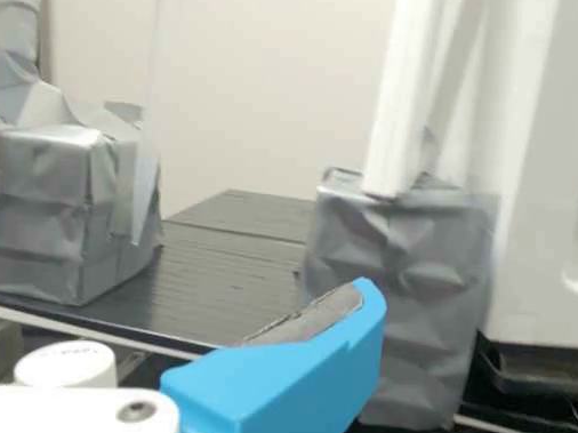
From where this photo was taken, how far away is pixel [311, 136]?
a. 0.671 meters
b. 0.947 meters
b

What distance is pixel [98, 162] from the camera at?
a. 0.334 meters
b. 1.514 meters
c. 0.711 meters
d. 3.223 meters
a

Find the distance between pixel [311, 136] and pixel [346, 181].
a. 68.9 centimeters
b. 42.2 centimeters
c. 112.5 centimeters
a

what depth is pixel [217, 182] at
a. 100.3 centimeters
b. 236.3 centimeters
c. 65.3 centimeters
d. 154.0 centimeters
a

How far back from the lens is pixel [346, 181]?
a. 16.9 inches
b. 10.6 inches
b

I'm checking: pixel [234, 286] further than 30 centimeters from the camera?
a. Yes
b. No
a

